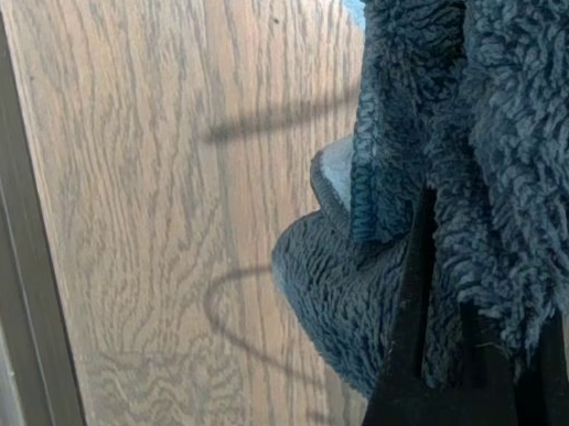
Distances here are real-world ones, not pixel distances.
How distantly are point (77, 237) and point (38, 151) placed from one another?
60mm

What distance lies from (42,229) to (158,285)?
78 mm

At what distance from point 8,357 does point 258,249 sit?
0.160 meters

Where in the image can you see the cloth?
(503, 18)

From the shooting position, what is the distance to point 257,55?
423 mm

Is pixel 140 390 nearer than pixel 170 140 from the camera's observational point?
No

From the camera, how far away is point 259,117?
0.438m

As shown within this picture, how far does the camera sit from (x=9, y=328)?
475mm

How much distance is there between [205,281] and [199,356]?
61mm

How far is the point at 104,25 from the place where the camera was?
43.5 centimetres

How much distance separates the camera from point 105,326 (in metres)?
0.525

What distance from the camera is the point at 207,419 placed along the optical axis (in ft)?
1.783

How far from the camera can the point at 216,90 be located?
1.434 feet

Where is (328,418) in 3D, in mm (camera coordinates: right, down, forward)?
(32, 148, 522)

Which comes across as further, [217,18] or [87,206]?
[87,206]

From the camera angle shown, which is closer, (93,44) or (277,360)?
(93,44)

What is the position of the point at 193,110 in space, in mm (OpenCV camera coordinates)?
(-51, -60, 446)

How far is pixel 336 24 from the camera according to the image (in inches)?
15.98
